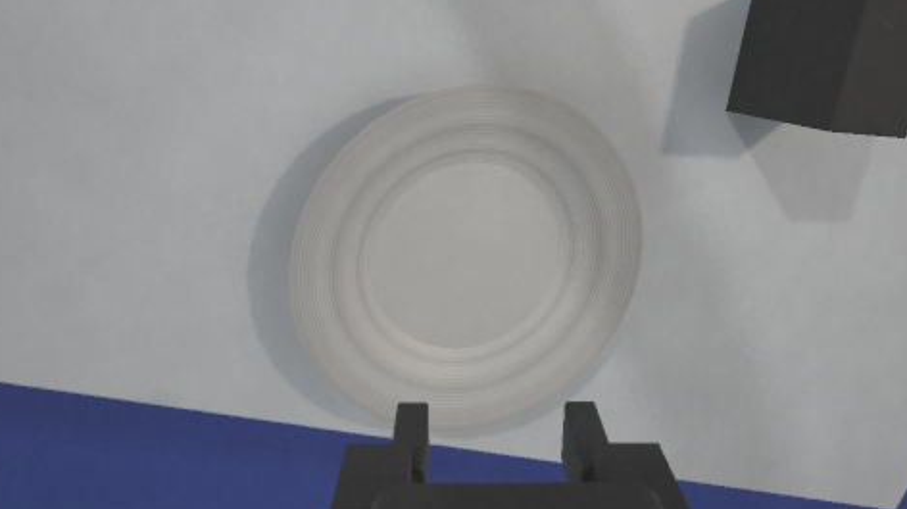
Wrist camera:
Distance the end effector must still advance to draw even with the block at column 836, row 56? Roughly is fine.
approximately 0.12 m

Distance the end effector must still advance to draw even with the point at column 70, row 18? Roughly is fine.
approximately 0.09 m

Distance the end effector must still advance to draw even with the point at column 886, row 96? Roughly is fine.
approximately 0.12 m

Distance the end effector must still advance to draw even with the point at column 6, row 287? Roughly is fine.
approximately 0.08 m

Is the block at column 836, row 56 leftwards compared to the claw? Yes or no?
no

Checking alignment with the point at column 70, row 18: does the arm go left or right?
left

